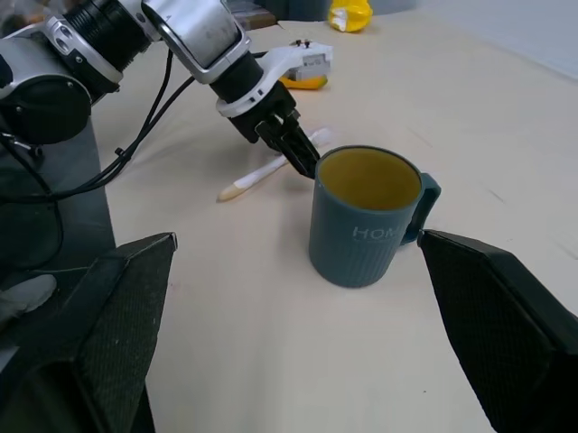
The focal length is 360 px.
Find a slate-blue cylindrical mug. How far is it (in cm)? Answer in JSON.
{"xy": [377, 216], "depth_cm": 22.5}
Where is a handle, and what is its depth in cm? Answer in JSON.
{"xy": [432, 189], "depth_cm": 27.4}
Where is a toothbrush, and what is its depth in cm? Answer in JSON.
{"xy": [320, 137], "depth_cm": 44.3}
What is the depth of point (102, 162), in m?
0.411
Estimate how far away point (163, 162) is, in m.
0.416
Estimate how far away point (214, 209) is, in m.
0.363
